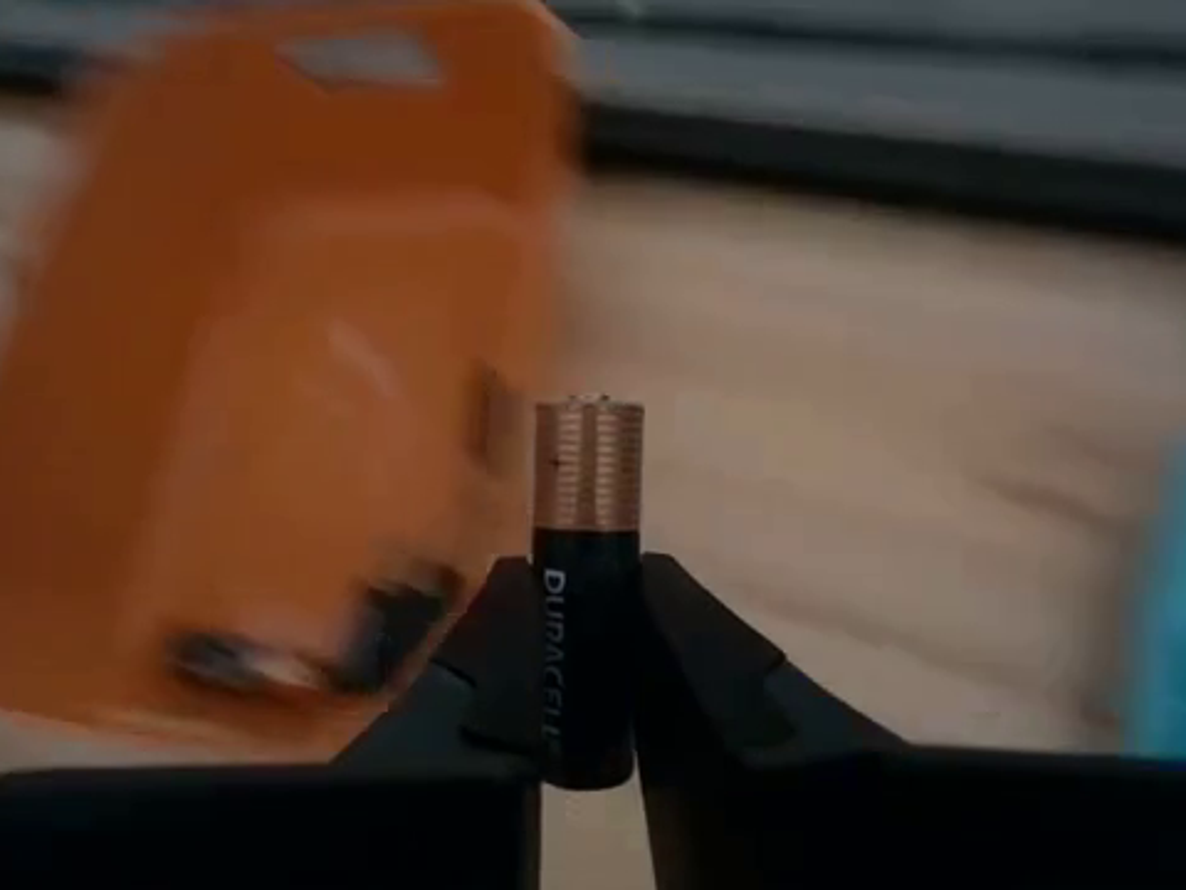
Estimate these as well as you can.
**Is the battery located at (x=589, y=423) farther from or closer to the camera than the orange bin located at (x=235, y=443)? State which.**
Closer.

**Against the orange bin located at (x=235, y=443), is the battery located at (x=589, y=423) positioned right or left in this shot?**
Right.

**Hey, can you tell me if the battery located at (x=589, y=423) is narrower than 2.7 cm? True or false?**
True.

